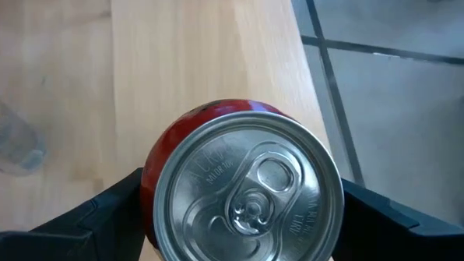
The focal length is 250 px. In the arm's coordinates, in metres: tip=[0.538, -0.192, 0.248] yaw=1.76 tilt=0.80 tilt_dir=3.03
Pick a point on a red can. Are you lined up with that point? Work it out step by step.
Red can: at (233, 191)
Going straight down, the gripper lands at: (238, 180)
Gap right in the picture: about -0.013 m
Gap up in the picture: about -0.011 m
Picture right, in the arm's axes = (cos(yaw), sin(yaw)) = (cos(1.76), sin(1.76)) = (-0.188, 0.982)
Picture up, in the arm's axes = (-sin(yaw), cos(yaw)) = (-0.982, -0.188)
Move = gap right * picture right + gap up * picture up = -0.013 * (-0.188, 0.982) + (-0.011) * (-0.982, -0.188) = (0.013, -0.011) m
Target = tip + move = (0.538, -0.192) + (0.013, -0.011) = (0.551, -0.203) m
Distance to move = sqrt(0.013^2 + (-0.011)^2) = 0.017 m
Lined up (within 0.02 m)? 0.017 < 0.02, so yes
